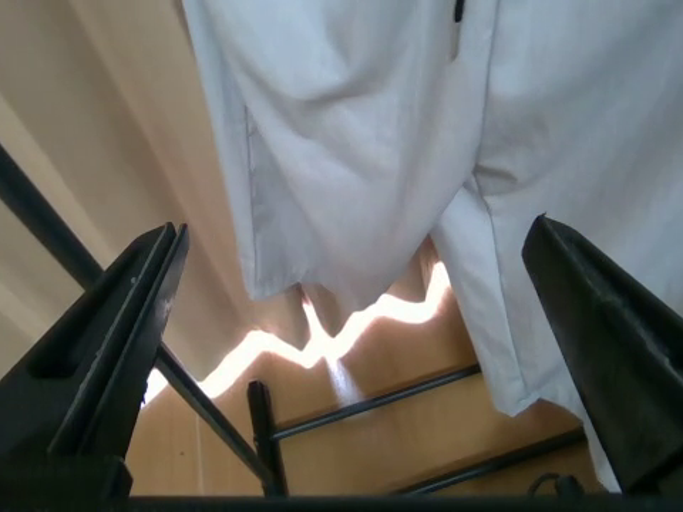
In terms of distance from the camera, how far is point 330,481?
2.573 feet

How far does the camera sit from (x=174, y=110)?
51.7 centimetres

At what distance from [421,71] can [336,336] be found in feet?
2.223

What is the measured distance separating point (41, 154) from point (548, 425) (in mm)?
873

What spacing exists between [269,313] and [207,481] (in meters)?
0.312

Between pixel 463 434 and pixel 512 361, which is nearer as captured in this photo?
pixel 512 361

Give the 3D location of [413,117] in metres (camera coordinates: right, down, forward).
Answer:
(0.059, -0.115, 0.386)

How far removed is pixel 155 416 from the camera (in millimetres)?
882

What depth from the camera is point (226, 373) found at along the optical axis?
0.893 metres

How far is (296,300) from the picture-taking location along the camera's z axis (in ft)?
2.800

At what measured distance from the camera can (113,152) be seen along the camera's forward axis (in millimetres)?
549

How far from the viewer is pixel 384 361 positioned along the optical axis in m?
0.913

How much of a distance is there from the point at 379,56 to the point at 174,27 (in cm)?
22.1

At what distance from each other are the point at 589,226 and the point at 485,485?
0.590 m

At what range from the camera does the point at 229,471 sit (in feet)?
2.619

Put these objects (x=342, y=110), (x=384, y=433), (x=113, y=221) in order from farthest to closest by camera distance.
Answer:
(x=384, y=433) > (x=113, y=221) > (x=342, y=110)

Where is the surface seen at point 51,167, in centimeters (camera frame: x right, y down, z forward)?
(-33.7, -10.4, 51.5)

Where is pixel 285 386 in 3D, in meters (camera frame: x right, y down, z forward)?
(-0.113, 0.257, 0.903)

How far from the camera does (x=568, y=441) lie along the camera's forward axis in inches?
31.31

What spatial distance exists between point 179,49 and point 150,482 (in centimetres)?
72.2

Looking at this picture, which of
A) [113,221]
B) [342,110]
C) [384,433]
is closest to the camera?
[342,110]

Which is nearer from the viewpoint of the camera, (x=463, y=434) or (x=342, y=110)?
(x=342, y=110)

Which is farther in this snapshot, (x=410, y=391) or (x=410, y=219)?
(x=410, y=391)
